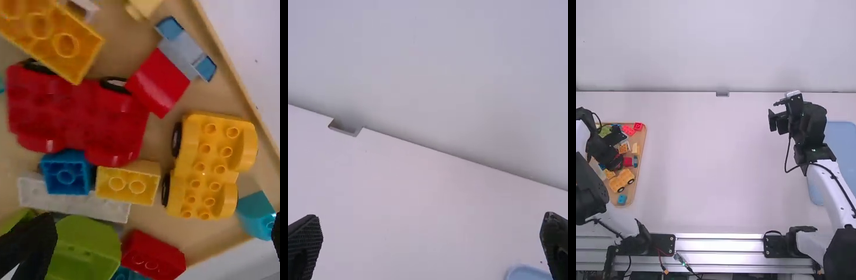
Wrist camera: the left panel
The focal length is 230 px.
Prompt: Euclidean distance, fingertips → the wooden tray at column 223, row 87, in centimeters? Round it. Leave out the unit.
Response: 12

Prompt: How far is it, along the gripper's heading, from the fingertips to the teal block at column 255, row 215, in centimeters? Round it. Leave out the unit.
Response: 8

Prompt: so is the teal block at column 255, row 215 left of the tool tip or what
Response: No.

